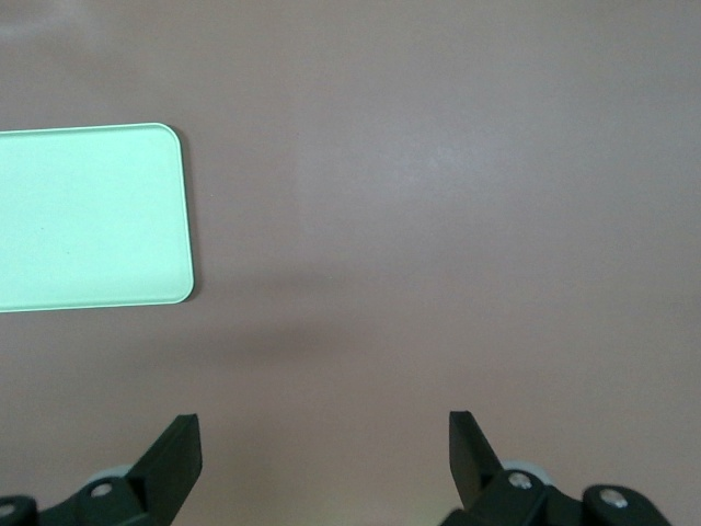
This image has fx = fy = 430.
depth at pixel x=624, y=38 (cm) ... 59
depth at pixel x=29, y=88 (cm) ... 61
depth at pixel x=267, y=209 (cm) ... 63
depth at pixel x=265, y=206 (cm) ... 63
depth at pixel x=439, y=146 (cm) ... 61
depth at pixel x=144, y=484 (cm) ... 11
